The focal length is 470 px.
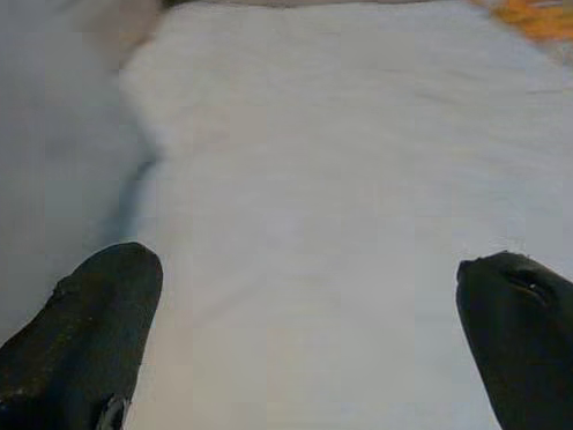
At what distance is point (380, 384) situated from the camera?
279 mm

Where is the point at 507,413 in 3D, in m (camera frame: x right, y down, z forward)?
(0.039, 0.035, 0.083)

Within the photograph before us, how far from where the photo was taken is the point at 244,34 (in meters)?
0.844

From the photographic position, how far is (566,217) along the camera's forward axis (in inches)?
16.60

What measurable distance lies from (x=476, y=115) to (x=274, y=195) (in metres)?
0.304

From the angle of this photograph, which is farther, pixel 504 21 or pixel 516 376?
pixel 504 21

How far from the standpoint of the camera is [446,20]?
0.900m

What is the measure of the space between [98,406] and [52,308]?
1.7cm

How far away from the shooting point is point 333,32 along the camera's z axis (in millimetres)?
851

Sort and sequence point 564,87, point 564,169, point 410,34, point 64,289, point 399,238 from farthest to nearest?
point 410,34
point 564,87
point 564,169
point 399,238
point 64,289

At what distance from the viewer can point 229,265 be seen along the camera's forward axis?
1.172ft

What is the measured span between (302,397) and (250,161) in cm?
27.4

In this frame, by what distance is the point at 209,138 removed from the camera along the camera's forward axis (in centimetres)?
52.6

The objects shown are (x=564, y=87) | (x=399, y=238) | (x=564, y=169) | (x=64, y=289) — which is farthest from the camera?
(x=564, y=87)

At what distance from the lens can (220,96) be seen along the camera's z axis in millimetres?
620

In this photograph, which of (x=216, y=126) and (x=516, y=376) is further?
(x=216, y=126)

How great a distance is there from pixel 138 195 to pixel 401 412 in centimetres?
29.1

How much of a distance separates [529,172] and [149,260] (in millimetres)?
473

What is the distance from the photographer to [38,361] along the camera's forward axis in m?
0.059

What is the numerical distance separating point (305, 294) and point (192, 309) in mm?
81

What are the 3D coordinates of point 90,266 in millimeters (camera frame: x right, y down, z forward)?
(-37, 10, 87)

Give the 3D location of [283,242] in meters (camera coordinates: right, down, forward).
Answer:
(-0.003, 0.023, 0.382)

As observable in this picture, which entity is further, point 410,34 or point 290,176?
point 410,34
